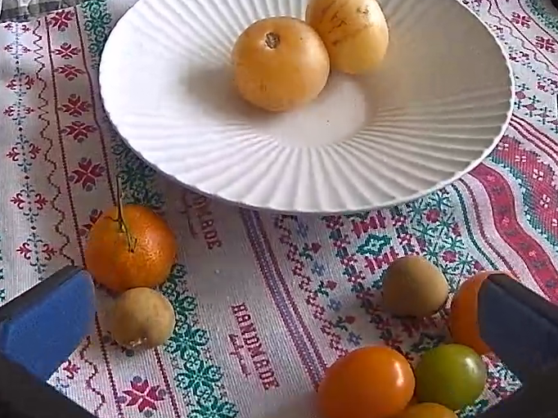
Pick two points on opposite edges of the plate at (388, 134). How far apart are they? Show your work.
True span ~ 20.7 cm
Edges: (101, 82), (510, 82)
Span in pixels = 510 - 101 = 409 px
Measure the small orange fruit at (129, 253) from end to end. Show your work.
True span ~ 3.4 cm
Edges: (123, 205), (134, 287)
Span in pixels = sqrt((134 - 123)**2 + (287 - 205)**2) = 83 px
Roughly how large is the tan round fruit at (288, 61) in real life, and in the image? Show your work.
True span ~ 5.0 cm
Edges: (233, 73), (328, 53)
Span in pixels = sqrt((328 - 233)**2 + (73 - 53)**2) = 97 px
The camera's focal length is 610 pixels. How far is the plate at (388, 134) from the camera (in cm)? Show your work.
Depth = focal length * true span / span in pixels = 610 * 20.7 / 409 = 30.9 cm
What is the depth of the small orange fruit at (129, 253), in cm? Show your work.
Depth = focal length * true span / span in pixels = 610 * 3.4 / 83 = 25.0 cm
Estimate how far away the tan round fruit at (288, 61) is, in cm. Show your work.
Depth = focal length * true span / span in pixels = 610 * 5.0 / 97 = 31.4 cm
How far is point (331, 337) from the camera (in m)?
0.242
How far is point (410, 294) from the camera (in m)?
0.239
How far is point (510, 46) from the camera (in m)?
0.388
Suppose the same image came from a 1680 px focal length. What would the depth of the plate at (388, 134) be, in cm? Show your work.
Depth = focal length * true span / span in pixels = 1680 * 20.7 / 409 = 85.0 cm
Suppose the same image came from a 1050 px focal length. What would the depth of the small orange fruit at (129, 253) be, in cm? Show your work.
Depth = focal length * true span / span in pixels = 1050 * 3.4 / 83 = 43.0 cm
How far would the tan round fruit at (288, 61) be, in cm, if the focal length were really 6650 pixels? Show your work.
Depth = focal length * true span / span in pixels = 6650 * 5.0 / 97 = 342.8 cm
